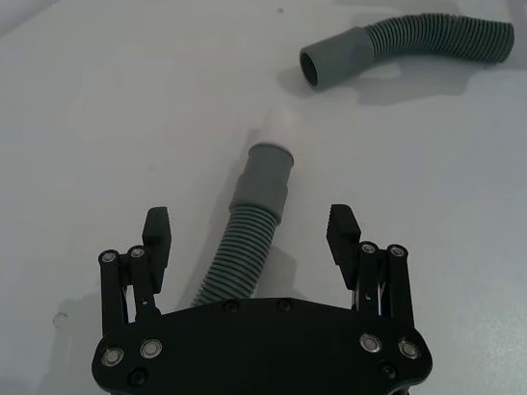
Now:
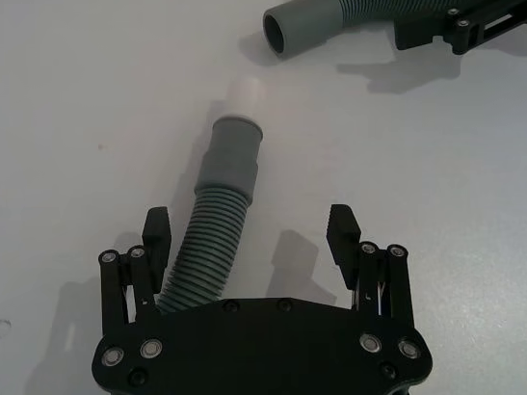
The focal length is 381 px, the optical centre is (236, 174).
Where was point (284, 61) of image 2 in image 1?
[320, 92]
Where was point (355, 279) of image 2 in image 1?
on the gripper
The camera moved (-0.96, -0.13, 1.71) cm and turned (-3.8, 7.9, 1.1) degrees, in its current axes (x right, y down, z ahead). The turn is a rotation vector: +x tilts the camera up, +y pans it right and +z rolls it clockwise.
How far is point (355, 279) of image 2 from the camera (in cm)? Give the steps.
Same point in image 1: it moves with the camera, so can't triangulate
Depth by eye ≈ 12.9 cm
